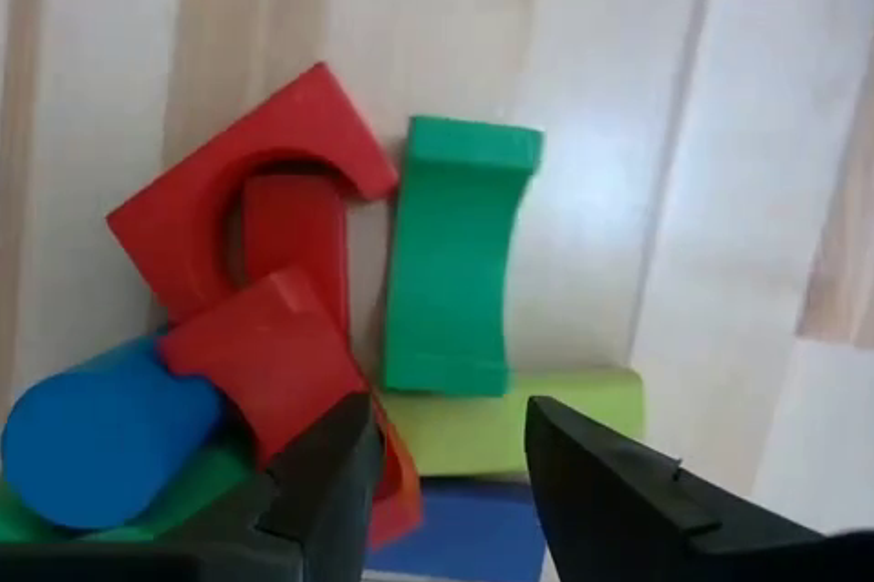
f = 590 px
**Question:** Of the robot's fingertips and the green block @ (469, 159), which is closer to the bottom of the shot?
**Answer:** The robot's fingertips are closer to the bottom edge than the green block @ (469, 159).

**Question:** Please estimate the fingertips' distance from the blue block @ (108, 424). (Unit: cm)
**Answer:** 6.2 centimetres away.

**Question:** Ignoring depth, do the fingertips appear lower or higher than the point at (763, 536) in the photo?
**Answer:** The fingertips are higher in the photo.

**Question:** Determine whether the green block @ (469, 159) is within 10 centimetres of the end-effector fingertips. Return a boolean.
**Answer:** true

